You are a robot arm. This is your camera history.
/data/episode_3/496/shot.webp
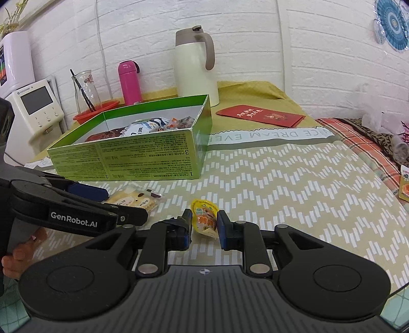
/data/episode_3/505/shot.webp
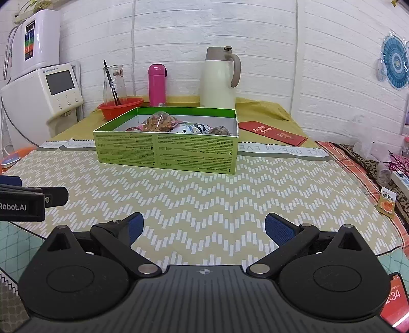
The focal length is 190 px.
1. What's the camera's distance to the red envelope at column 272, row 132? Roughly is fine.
54 centimetres
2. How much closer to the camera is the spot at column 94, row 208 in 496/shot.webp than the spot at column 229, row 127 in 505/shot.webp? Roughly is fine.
38 centimetres
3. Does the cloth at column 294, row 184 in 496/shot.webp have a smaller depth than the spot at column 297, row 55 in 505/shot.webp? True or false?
True
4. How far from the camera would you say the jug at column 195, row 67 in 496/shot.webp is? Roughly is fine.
50 centimetres
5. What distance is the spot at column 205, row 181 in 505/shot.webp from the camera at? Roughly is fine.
31 centimetres
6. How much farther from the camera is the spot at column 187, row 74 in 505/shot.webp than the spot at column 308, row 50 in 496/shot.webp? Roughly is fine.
16 centimetres
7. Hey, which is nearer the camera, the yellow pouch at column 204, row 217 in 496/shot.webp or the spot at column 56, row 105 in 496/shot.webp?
The yellow pouch at column 204, row 217 in 496/shot.webp
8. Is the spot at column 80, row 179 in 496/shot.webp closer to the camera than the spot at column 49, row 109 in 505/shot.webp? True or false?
True
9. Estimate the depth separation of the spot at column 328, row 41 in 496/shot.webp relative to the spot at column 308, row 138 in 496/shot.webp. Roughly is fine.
18 centimetres
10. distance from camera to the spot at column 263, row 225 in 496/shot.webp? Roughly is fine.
17 centimetres
